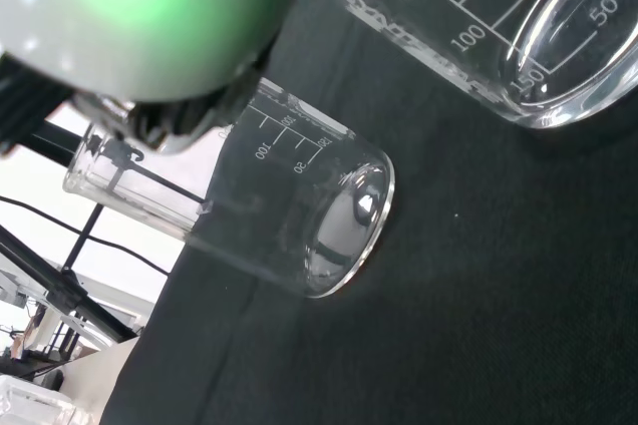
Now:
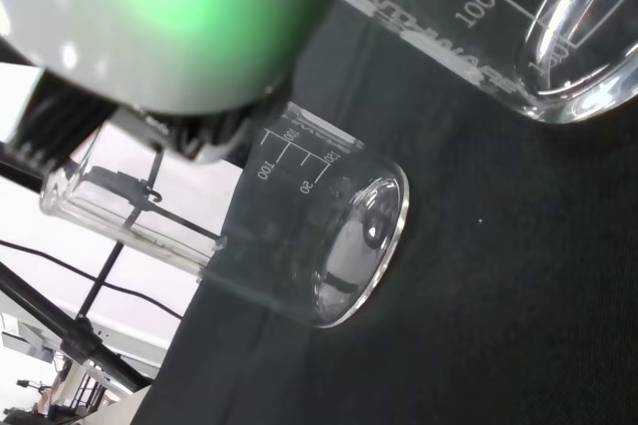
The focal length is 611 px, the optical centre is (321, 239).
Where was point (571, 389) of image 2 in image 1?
[526, 368]
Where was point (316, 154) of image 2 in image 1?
[310, 139]
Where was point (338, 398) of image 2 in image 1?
[325, 362]
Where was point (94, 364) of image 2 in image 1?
[77, 313]
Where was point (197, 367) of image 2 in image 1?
[185, 324]
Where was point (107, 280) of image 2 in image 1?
[92, 233]
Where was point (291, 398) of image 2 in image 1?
[281, 359]
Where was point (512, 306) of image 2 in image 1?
[482, 293]
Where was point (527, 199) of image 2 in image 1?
[500, 199]
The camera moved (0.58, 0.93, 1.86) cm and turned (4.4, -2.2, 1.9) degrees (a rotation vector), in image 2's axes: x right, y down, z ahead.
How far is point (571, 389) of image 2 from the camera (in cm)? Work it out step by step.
In image 1: (526, 368)
Lens distortion: small
Corrected for the turn = (526, 368) rotated by (-4.4, 2.2, -1.9) degrees = (562, 413)
Parallax in y = 413 - 389 = 24 px
Pixels from centre = 413 - 239 = 174 px
Depth = (focal length * move down - pixels from centre * move ahead) / parallax = (611 * 0.93 - 174 * 1.86) / 24 = (568.23 - 323.64) / 24 = 244.59 / 24 = 10.2 cm
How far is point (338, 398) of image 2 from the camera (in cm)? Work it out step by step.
In image 1: (325, 362)
Lens distortion: small
Corrected for the turn = (325, 362) rotated by (-4.4, 2.2, -1.9) degrees = (354, 411)
Parallax in x = 354 - 338 = 16 px
Pixels from centre = 354 - 321 = 33 px
Depth = (focal length * move right - pixels from centre * move ahead) / parallax = (611 * 0.58 - 33 * 1.86) / 16 = (354.38 - 61.38) / 16 = 293 / 16 = 18.3 cm
